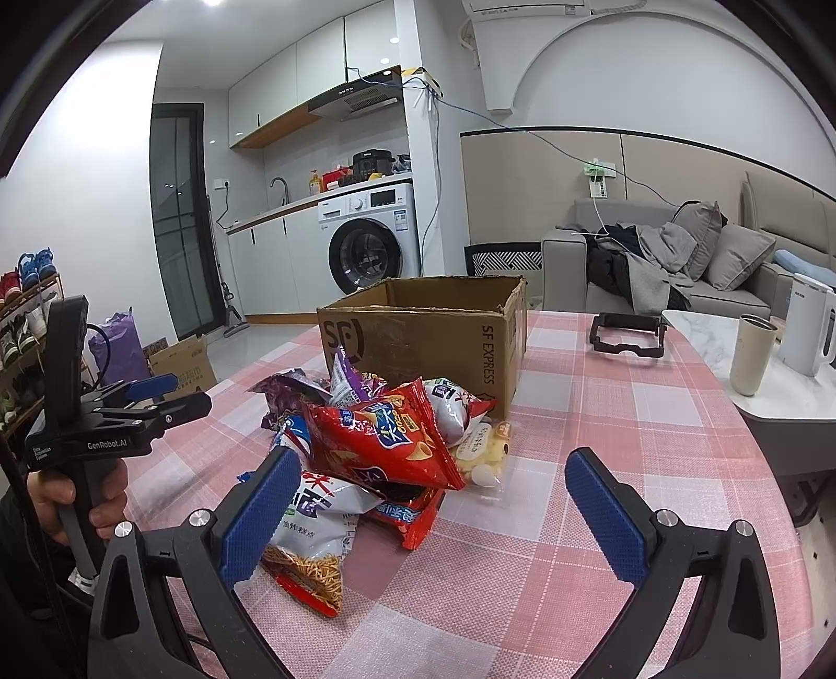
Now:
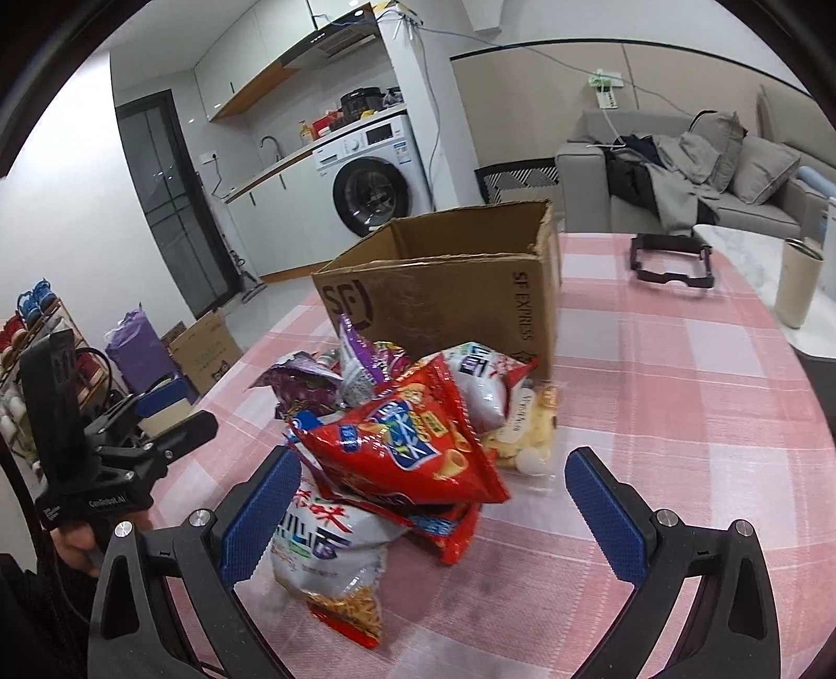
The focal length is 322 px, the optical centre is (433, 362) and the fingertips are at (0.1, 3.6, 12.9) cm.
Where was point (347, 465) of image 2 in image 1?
[341, 440]
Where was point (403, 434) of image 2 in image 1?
[387, 423]
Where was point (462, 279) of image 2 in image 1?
[442, 328]
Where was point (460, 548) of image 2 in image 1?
[418, 537]
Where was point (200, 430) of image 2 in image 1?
[196, 407]
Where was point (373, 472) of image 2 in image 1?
[361, 447]
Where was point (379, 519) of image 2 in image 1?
[357, 490]
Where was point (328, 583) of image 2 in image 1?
[303, 542]
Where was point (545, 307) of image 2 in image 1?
[506, 358]
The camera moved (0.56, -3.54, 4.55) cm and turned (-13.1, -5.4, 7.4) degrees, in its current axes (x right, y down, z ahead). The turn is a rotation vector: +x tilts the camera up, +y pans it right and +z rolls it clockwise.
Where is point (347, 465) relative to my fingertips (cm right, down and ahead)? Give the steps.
In image 1: (341, 440)
Lens distortion: small
Corrected for the turn = (341, 440) rotated by (13.1, 5.4, -7.4) degrees = (381, 373)
Parallax in y = 373 - 465 = -92 px
Pixels from centre = 373 - 362 = 11 px
Depth = (focal length · move down - pixels from centre · move ahead) / parallax = (322 · (-3.54) - 11 · 4.55) / (-92) = (-1139.88 - 50.05) / (-92) = -1189.93 / (-92) = 12.9 cm
Right of the camera ≈ -3.7 cm
Down from the camera ≈ 4.4 cm
Offset = (right, down, depth) - fingertips = (-3.7, 4.4, 12.9) - (0.1, 3.6, 12.9) = (-3.8, 0.8, 0.0) cm
Between the fingers? maybe
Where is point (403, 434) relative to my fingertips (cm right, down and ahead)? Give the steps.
In image 1: (387, 423)
Lens distortion: small
Corrected for the turn = (387, 423) rotated by (13.1, 5.4, -7.4) degrees = (422, 352)
Parallax in y = 352 - 434 = -82 px
Pixels from centre = 352 - 362 = -10 px
Depth = (focal length · move down - pixels from centre · move ahead) / parallax = (322 · (-3.54) - (-10) · 4.55) / (-82) = (-1139.88 - (-45.5)) / (-82) = -1094.38 / (-82) = 13.3 cm
Right of the camera = (x - centre x) · depth / focal length = (403 - 433) · 13.3 / 322 = -1.2 cm
Down from the camera = (y - centre y) · depth / focal length = (434 - 362) · 13.3 / 322 = 3.0 cm
Offset = (right, down, depth) - fingertips = (-1.2, 3.0, 13.3) - (0.1, 3.6, 12.9) = (-1.3, -0.6, 0.4) cm
Between the fingers? maybe
